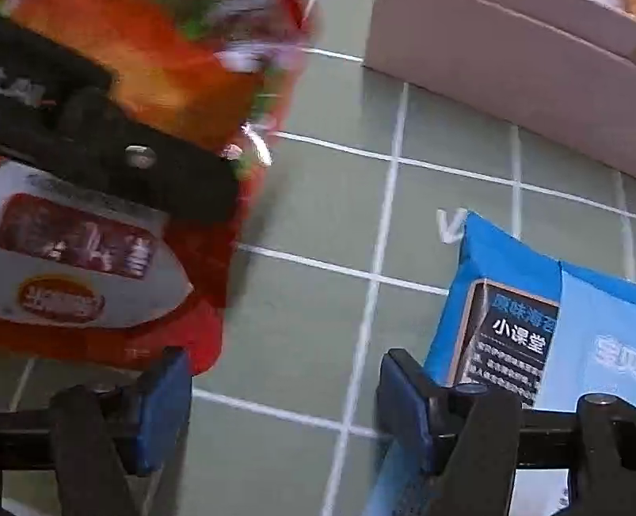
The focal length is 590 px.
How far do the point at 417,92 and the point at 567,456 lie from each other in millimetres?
174

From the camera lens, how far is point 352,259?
0.191m

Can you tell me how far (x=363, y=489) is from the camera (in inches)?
6.12

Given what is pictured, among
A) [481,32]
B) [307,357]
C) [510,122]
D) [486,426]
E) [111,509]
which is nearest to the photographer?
[111,509]

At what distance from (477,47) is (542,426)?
157 mm

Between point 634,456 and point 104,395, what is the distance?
0.289ft

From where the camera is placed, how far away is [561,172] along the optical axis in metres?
0.217

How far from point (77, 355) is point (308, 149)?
0.357ft

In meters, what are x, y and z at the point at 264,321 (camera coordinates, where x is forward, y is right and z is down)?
(0.178, -0.016, 0.019)

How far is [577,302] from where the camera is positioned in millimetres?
170

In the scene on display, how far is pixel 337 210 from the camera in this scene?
0.199m

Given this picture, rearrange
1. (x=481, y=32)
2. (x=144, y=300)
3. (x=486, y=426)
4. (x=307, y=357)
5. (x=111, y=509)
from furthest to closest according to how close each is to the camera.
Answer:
(x=481, y=32), (x=307, y=357), (x=144, y=300), (x=486, y=426), (x=111, y=509)

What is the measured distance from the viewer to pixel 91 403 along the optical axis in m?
0.087

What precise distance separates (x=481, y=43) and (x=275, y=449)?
15.7 centimetres

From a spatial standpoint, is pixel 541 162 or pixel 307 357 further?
pixel 541 162

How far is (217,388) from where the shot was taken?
0.545 feet

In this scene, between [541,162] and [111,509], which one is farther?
[541,162]

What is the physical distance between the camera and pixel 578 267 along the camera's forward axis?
17.8 centimetres

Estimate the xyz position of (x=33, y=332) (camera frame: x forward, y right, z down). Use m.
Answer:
(0.143, -0.075, 0.021)

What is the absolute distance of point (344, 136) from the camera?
216 mm

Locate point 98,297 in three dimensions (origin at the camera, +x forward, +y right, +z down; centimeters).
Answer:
(14.5, -5.6, 1.1)

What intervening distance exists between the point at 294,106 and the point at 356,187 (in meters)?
0.043

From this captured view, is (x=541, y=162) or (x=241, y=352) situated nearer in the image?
(x=241, y=352)
